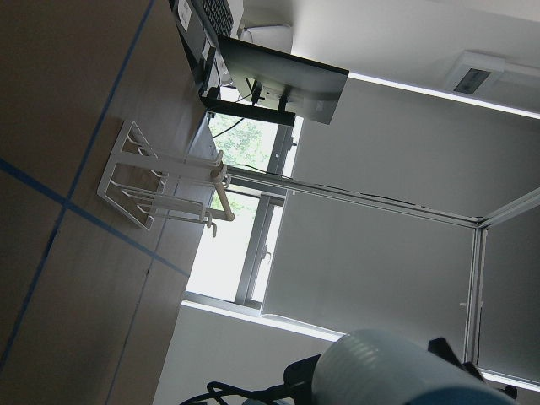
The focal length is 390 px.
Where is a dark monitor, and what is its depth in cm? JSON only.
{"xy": [300, 86], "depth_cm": 104.0}
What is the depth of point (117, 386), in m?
0.856
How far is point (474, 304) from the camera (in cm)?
124.3
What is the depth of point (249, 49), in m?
0.913
